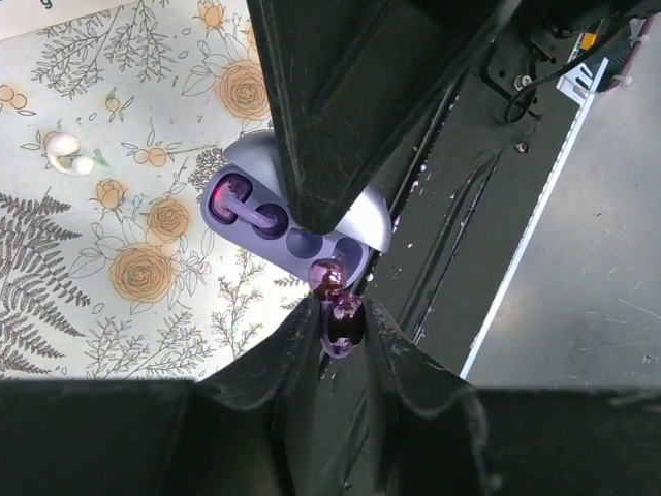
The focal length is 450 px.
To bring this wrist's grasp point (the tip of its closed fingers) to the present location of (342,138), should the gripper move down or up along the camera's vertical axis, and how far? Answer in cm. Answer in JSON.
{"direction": "up", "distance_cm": 5.0}

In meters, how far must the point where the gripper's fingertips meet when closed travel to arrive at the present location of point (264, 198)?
0.046

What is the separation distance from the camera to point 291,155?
0.125 meters

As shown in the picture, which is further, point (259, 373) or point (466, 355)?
point (466, 355)

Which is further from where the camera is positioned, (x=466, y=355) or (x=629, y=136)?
(x=629, y=136)

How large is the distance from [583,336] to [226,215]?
41.4cm

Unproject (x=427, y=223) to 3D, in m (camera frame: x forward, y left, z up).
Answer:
(0.370, -0.081, 0.020)

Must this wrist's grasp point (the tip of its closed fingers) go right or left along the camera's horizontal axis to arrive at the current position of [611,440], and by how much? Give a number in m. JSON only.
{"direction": "right", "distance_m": 0.017}

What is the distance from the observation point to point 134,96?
29.7 centimetres

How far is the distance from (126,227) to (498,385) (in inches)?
13.98

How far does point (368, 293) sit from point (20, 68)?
0.277 meters

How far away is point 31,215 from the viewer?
285mm

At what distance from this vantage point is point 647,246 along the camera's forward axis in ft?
1.477

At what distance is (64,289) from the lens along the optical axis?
0.295m

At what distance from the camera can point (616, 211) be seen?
43.2 cm

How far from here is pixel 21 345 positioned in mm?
290

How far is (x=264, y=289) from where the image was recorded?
33.5 centimetres

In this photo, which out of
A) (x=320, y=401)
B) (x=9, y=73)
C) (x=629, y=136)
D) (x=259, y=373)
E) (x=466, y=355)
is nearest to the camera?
(x=259, y=373)

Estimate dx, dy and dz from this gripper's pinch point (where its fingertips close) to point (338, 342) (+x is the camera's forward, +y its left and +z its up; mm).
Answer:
(-12, 1, -9)

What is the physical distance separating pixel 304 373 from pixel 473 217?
31.9cm

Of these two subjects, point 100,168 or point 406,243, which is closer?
point 100,168

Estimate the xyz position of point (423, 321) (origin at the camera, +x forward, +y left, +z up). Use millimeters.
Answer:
(373, -79, -62)

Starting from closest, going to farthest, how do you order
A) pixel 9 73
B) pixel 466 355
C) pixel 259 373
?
pixel 259 373
pixel 9 73
pixel 466 355

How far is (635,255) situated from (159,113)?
466 mm

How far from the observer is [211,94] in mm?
311

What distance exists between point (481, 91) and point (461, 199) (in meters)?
0.094

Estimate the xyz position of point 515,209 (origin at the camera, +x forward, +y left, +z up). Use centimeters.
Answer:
(39.2, -16.7, 3.5)
